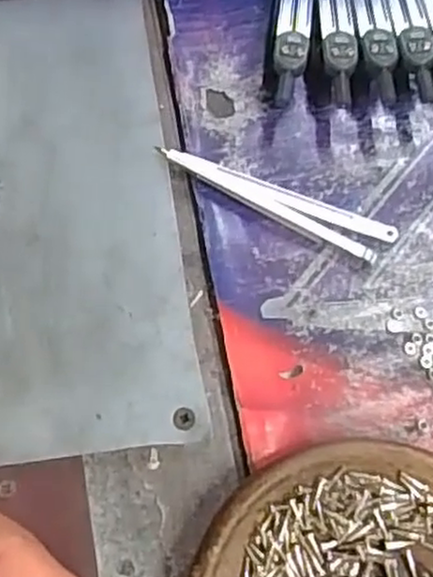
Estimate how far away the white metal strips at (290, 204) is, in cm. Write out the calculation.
Edges: (160, 154), (397, 240)
Real span ≈ 10.0 cm
Apparent span = √((397 − 160)² + (240 − 154)²) = 252 px
Focal length ≈ 700 px
Distance from the camera = focal length × real span / apparent span = 700 × 10.0 / 252 = 27.8 cm
